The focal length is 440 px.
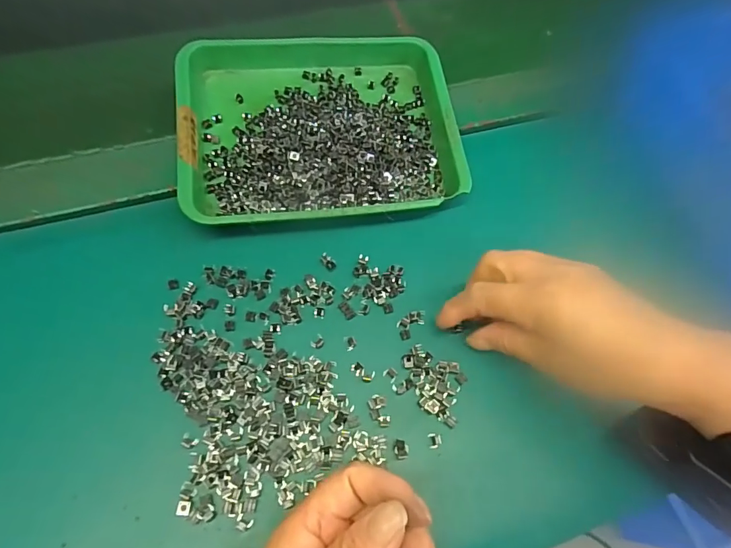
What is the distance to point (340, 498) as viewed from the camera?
21.1 centimetres

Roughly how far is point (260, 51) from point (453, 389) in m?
0.315

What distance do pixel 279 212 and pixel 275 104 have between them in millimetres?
106

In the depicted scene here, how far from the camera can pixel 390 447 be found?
26.7cm

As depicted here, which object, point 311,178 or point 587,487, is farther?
point 311,178

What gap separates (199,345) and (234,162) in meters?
0.144

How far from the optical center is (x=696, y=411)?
0.691ft

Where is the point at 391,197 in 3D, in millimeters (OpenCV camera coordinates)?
(20, -60, 343)

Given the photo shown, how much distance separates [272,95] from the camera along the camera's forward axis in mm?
369

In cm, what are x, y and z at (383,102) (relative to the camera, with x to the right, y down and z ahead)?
(1.6, -14.7, 37.8)

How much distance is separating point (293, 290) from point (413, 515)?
165 millimetres

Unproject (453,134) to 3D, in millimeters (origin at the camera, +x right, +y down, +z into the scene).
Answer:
(70, -112, 355)

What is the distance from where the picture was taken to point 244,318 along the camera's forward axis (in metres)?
0.299

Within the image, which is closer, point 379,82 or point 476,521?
point 476,521

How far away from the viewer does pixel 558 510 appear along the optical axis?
0.836ft

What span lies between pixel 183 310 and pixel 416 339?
0.158 m

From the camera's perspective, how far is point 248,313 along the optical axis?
0.300 m

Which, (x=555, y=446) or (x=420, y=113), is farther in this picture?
(x=420, y=113)

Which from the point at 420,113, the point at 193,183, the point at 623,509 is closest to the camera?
the point at 623,509

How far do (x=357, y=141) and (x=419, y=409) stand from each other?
8.17 inches

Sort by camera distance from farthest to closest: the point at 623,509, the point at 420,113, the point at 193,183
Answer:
1. the point at 420,113
2. the point at 193,183
3. the point at 623,509

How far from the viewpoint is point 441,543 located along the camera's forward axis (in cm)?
25.0

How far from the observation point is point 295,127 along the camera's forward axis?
0.355 m
